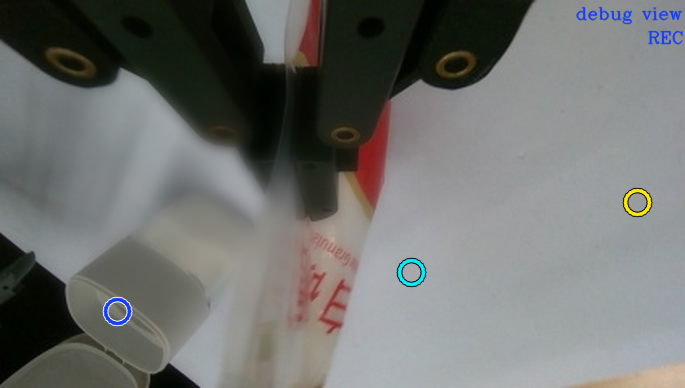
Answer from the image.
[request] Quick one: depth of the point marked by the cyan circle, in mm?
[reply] 244 mm
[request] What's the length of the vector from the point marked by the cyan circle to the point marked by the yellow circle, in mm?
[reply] 132 mm
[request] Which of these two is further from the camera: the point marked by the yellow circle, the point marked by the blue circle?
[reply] the point marked by the blue circle
